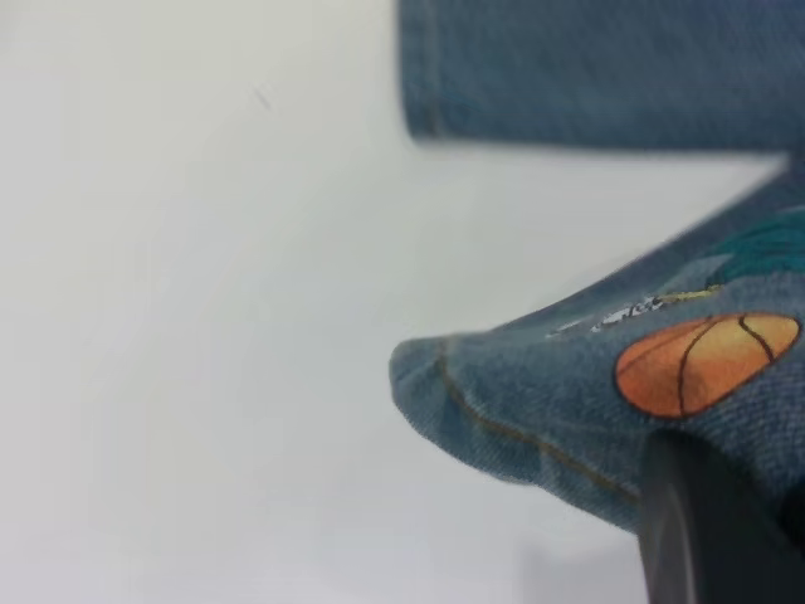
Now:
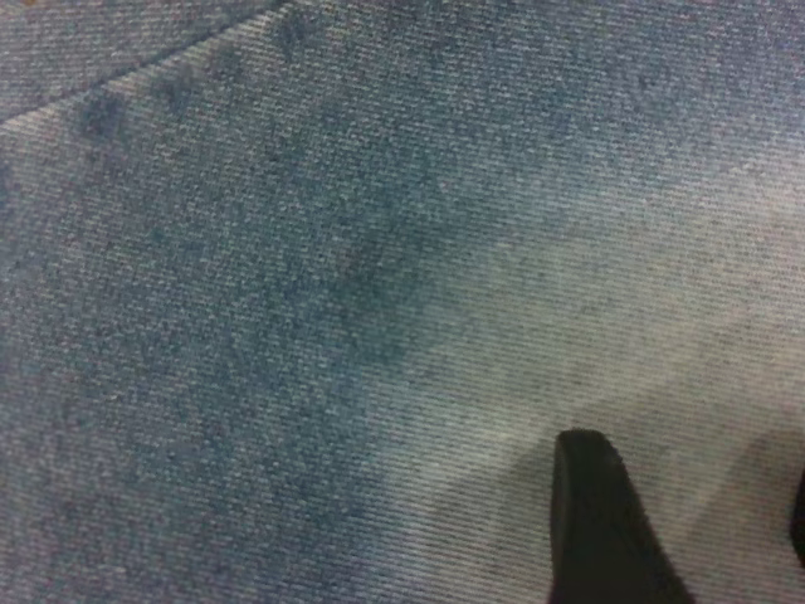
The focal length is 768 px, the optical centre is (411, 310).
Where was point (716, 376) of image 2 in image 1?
out of view
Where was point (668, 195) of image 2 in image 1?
out of view
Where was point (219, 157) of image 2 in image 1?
out of view
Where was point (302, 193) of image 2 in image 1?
out of view
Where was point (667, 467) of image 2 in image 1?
out of view
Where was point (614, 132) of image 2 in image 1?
out of view
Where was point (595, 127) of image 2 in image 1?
out of view
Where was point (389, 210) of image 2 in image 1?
out of view
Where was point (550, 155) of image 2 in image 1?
out of view
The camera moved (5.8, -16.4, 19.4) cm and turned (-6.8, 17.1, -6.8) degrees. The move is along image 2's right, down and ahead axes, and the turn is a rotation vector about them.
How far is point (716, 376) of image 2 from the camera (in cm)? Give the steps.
Same point in image 1: out of view, so can't triangulate
Depth ≈ 11.9 cm
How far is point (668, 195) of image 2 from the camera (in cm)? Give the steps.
Same point in image 1: out of view, so can't triangulate
Depth ≈ 12.5 cm
